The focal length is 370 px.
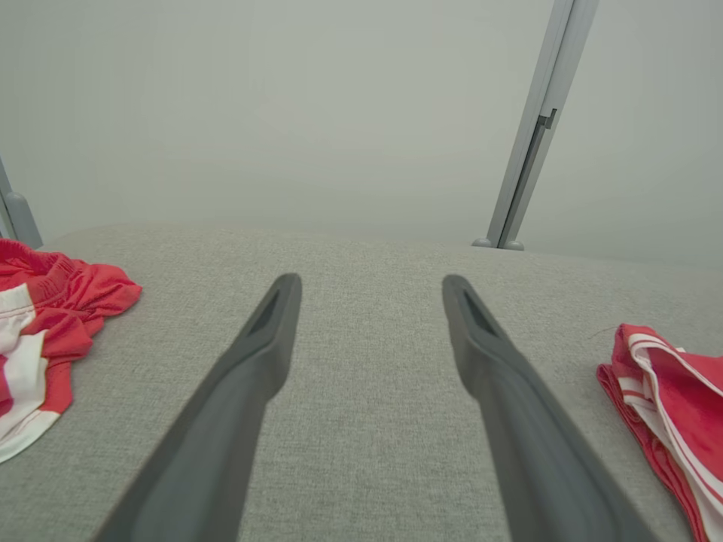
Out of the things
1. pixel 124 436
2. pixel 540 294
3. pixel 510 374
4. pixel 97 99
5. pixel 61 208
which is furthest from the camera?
pixel 61 208

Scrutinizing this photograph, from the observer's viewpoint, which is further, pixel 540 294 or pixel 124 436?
pixel 540 294

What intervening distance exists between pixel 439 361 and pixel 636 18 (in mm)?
653

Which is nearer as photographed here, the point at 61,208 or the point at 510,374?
the point at 510,374

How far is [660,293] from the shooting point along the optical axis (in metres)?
0.380

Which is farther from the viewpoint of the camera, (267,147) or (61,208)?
(61,208)

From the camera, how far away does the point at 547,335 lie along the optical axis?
0.985 ft

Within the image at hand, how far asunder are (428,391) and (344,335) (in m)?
0.079

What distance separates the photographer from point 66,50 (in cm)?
60.9

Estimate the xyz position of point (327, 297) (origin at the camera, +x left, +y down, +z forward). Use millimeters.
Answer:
(30, 24, 331)

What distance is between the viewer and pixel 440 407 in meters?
0.237

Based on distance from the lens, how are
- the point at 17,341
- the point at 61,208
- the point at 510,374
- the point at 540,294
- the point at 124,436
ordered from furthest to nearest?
1. the point at 61,208
2. the point at 540,294
3. the point at 17,341
4. the point at 124,436
5. the point at 510,374

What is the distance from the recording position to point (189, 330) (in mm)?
286

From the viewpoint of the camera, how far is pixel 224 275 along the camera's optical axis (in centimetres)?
35.4

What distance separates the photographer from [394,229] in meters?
0.746

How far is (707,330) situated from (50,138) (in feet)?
3.390

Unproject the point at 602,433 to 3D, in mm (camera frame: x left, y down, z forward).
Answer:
(-155, 105, 227)

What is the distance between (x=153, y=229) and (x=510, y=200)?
1.995ft

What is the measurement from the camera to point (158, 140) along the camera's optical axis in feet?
2.242

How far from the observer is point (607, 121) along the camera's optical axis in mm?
614

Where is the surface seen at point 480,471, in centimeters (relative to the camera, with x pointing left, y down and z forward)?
(-6.7, 11.3, 20.5)

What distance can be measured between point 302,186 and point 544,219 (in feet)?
1.604

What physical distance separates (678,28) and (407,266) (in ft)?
2.019
